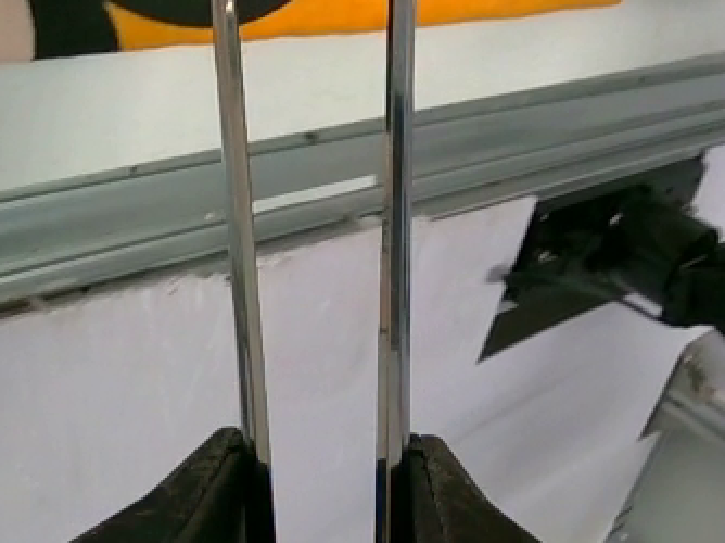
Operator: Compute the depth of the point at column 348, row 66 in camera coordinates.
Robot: about 354 millimeters
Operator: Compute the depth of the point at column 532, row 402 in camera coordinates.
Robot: about 660 millimeters
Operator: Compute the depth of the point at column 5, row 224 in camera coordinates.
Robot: about 284 millimeters
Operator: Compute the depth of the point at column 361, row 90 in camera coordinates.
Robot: about 367 millimeters
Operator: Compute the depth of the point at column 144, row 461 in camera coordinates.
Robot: about 385 millimeters
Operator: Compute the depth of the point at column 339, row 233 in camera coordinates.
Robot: about 399 millimeters
